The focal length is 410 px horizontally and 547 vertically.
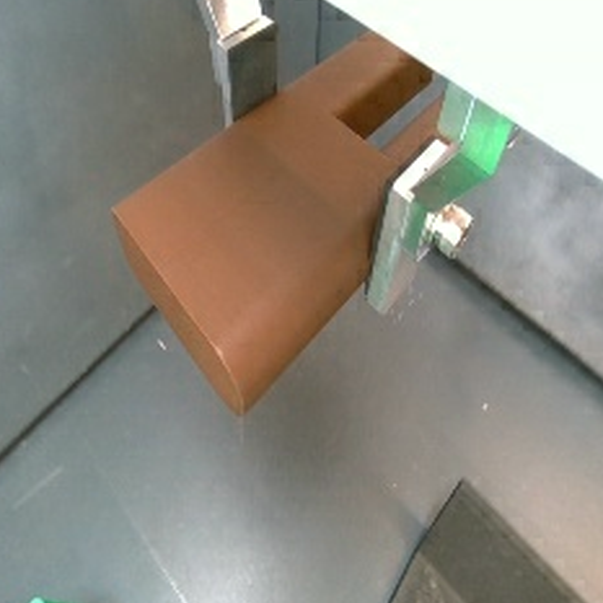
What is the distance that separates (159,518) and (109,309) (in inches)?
4.26

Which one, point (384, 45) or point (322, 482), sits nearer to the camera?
point (384, 45)

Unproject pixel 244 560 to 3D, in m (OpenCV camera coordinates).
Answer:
(-0.032, 0.110, 0.229)

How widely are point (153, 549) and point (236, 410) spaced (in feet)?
0.485

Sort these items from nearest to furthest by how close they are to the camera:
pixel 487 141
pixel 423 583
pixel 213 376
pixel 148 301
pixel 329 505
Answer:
pixel 487 141 → pixel 213 376 → pixel 423 583 → pixel 329 505 → pixel 148 301

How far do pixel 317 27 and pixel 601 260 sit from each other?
0.256 meters

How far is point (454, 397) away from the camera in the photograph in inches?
10.81

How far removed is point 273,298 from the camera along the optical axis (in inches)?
4.65

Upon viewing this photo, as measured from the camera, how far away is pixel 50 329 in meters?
0.250

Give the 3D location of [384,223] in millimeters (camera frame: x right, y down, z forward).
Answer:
(25, -17, 121)

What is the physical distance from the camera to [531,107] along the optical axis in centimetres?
6.4

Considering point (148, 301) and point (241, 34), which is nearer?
point (241, 34)

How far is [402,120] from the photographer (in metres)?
0.325

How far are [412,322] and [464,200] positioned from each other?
0.263 ft

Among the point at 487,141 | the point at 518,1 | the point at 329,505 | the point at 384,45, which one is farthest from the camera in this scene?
the point at 329,505

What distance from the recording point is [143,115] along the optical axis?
0.891 ft

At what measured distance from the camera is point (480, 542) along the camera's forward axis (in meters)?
0.211

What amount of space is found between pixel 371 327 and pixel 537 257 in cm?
12.1

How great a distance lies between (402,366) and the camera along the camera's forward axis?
28.3 cm

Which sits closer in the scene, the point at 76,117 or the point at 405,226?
the point at 405,226

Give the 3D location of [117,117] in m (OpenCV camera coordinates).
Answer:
(-0.122, -0.092, 0.262)

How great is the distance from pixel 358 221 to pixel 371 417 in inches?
6.10

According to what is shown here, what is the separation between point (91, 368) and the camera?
272 mm
